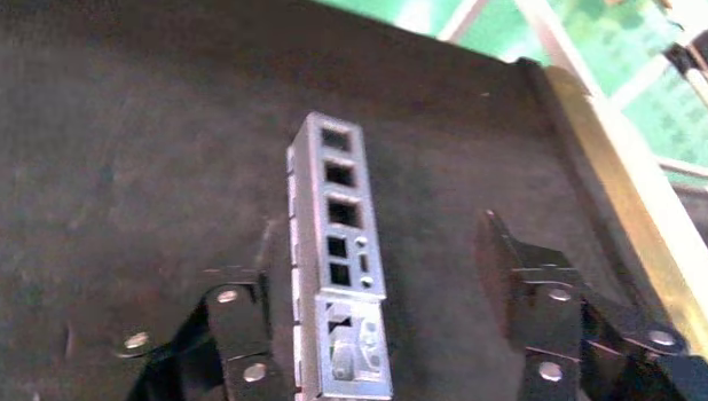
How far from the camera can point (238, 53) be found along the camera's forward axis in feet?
0.864

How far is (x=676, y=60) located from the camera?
107.5cm

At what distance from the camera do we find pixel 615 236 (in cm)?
34.8

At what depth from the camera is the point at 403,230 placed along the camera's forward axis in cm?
25.9

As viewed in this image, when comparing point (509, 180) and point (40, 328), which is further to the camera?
point (509, 180)

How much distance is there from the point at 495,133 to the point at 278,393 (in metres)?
0.286

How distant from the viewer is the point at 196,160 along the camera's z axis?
22.0 cm

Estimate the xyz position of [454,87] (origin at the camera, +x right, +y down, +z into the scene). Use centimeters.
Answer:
(6.9, -7.7, 34.4)

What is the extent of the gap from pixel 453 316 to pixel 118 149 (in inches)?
6.75

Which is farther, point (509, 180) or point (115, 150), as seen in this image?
point (509, 180)

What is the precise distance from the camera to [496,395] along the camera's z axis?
0.773ft

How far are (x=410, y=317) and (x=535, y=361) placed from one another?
5.35 inches

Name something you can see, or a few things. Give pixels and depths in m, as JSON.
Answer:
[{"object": "black container", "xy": [38, 146], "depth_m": 0.189}]

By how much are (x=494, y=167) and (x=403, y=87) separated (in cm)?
7.8

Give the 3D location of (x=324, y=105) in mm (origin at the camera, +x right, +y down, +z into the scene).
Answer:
(-16, -51, 275)

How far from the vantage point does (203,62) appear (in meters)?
0.249

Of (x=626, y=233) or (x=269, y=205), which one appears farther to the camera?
(x=626, y=233)

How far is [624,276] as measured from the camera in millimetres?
331
